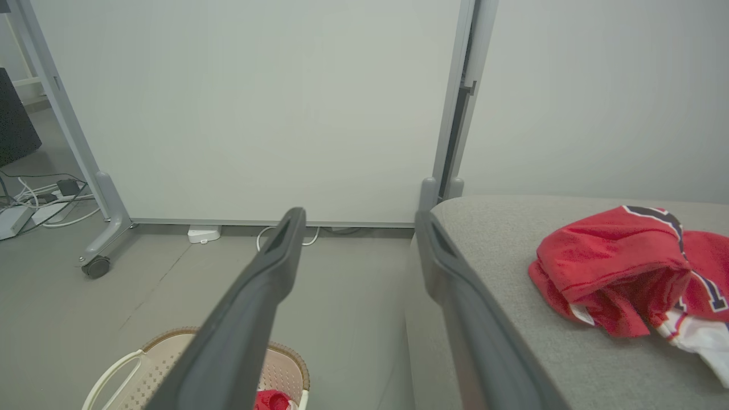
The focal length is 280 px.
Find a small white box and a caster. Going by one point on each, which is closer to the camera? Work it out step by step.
Small white box: at (203, 234), depth: about 88.3 cm
Caster: at (97, 266), depth: about 74.0 cm
Compare the depths: 74.0 < 88.3
Closer to the camera: caster
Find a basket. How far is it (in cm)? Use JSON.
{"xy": [285, 373], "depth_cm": 45.7}
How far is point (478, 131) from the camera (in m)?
0.711
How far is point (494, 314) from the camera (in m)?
0.066
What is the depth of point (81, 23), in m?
0.576
